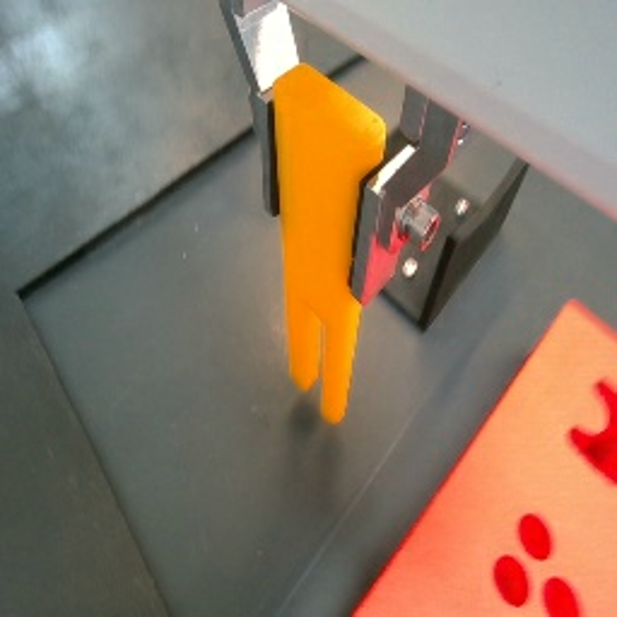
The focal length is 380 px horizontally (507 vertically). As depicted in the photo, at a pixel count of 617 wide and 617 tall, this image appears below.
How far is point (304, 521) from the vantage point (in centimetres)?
21.9

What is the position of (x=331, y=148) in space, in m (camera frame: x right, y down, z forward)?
(0.009, -0.038, 0.118)

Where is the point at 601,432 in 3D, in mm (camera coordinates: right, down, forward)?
(159, 48, 198)

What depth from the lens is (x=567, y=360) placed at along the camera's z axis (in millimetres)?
211

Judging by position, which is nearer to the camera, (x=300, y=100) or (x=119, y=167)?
(x=300, y=100)

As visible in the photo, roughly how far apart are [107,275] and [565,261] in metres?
0.38

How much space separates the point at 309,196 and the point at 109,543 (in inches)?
6.67

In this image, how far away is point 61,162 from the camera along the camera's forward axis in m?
0.29

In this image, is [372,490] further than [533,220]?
No

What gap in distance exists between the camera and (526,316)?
0.941 feet

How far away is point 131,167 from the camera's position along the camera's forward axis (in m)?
0.32

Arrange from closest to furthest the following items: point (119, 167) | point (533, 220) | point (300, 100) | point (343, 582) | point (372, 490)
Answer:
1. point (300, 100)
2. point (343, 582)
3. point (372, 490)
4. point (119, 167)
5. point (533, 220)

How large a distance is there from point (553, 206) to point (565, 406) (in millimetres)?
204

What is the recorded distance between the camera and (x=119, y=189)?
31.3 centimetres

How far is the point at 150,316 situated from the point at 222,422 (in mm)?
88

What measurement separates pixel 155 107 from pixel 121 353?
0.546 feet

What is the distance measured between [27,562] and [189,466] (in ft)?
0.28

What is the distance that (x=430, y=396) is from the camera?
0.839 ft

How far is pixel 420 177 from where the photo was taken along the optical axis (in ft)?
0.34

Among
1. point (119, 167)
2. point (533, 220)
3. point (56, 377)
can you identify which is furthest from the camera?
point (533, 220)

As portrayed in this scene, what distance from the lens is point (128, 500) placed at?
22.2cm

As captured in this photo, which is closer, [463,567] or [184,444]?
[463,567]

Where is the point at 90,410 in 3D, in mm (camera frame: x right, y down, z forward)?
(-139, 50, 247)
